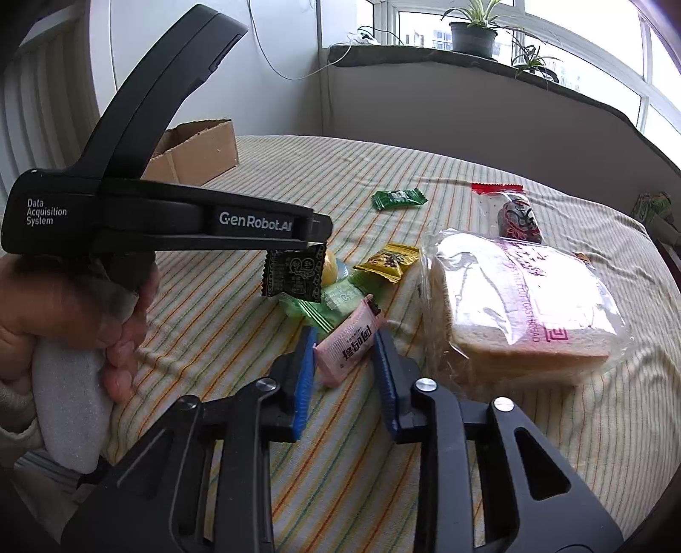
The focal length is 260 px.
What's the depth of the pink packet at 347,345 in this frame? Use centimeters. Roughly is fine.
Around 11 centimeters
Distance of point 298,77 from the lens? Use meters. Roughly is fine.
Around 0.56 meters
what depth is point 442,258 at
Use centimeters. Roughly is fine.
Around 12 centimeters
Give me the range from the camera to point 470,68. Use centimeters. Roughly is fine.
Around 45 centimeters
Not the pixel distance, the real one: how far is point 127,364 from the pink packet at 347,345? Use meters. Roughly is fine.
Around 0.11 meters
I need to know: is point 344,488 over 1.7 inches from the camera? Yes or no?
Yes
